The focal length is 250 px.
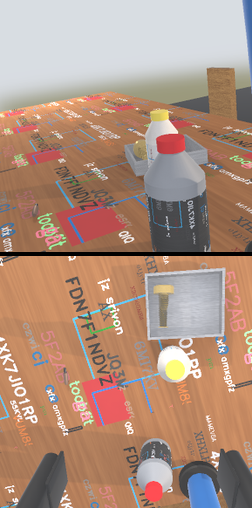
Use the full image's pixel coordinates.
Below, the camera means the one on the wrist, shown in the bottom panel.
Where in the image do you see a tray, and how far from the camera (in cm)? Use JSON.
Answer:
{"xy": [187, 304], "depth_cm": 47.0}

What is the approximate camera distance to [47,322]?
522mm

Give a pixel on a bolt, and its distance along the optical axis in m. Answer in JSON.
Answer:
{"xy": [163, 302], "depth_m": 0.450}

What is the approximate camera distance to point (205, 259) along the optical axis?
1.479 ft

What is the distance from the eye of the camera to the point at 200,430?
525 millimetres

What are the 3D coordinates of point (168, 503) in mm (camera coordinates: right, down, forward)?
(100, 281, 575)

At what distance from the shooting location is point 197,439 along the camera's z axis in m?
0.530

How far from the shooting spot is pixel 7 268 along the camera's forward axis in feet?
1.672

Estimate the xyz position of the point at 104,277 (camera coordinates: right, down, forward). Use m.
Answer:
(-0.041, -0.203, 0.485)

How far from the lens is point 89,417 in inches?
21.86

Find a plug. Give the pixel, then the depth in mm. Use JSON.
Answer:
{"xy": [65, 376], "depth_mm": 533}

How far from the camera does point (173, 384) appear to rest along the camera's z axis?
1.679 feet

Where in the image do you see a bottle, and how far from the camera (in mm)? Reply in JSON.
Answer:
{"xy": [174, 364], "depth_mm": 378}

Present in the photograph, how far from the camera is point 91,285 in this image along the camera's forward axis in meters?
0.492
